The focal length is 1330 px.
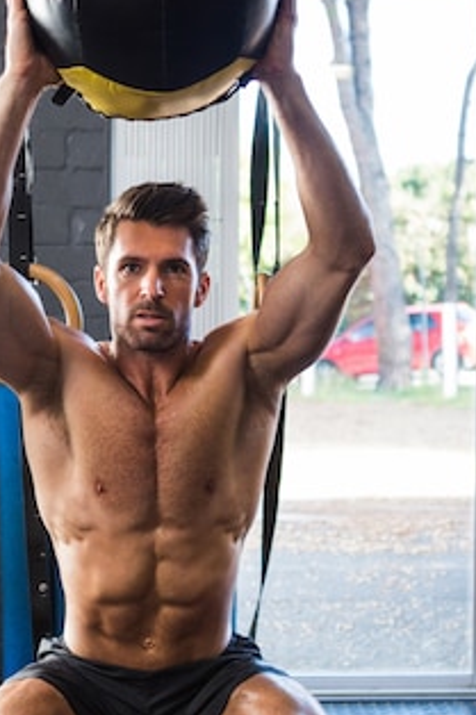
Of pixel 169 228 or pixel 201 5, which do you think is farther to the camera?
pixel 169 228

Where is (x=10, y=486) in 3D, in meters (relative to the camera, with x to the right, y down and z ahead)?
(-0.58, 0.33, 3.37)

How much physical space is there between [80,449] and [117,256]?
0.34m

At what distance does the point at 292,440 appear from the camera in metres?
4.99

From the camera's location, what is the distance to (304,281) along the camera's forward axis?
2191mm

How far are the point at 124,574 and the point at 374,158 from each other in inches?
74.5

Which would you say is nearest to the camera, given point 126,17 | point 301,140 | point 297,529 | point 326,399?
point 126,17

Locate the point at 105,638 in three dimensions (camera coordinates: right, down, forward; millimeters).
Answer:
(-231, 492, 2306)

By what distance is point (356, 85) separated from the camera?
378 centimetres

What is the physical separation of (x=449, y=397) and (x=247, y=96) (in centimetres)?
105

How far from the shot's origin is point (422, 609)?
14.7ft

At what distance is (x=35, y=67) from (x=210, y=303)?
5.85 feet

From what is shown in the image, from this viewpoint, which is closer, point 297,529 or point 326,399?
point 326,399

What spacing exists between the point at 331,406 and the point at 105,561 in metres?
2.38

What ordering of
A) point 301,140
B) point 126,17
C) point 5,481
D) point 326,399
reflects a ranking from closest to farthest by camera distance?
point 126,17 < point 301,140 < point 5,481 < point 326,399

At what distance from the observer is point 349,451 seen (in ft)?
18.0

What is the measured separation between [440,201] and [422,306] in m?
0.31

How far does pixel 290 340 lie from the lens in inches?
89.4

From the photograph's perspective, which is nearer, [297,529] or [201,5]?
[201,5]

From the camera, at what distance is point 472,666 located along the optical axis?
383 centimetres

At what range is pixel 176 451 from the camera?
229 cm

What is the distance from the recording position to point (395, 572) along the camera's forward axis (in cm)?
487

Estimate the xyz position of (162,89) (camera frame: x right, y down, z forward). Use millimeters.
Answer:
(-101, -360, 1795)
